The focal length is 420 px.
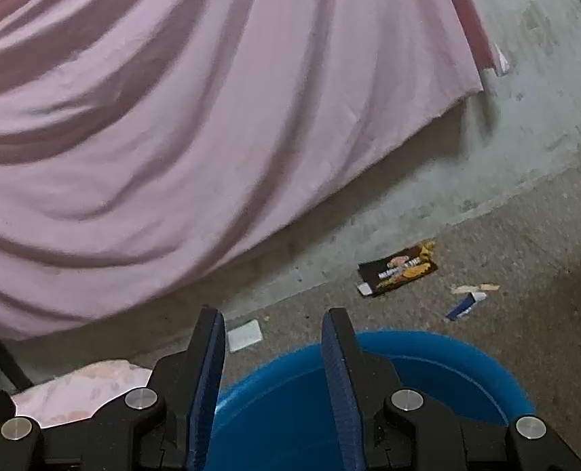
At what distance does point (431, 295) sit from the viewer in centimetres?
98.8

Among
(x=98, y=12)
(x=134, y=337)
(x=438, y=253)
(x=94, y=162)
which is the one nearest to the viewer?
(x=98, y=12)

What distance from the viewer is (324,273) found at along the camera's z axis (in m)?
1.208

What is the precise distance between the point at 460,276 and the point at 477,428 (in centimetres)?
100.8

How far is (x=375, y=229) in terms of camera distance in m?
1.166

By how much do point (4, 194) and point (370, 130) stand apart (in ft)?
3.202

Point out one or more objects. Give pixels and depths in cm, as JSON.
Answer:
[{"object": "wrapper", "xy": [395, 276], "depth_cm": 110.6}]

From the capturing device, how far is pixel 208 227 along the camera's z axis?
1007mm

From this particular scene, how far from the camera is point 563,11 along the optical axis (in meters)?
0.933

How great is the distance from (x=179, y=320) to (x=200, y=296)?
0.371 feet

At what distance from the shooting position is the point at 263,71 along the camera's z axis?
0.905 meters

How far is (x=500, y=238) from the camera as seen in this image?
1.043 meters

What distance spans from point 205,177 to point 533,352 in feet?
2.723

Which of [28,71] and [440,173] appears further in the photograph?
[440,173]

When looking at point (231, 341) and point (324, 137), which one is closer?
point (324, 137)

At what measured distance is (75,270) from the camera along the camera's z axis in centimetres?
100.9

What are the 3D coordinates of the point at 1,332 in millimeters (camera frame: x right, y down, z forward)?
(-904, 322, 1062)

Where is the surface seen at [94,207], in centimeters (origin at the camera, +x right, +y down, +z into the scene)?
(-49.7, -6.7, 97.8)
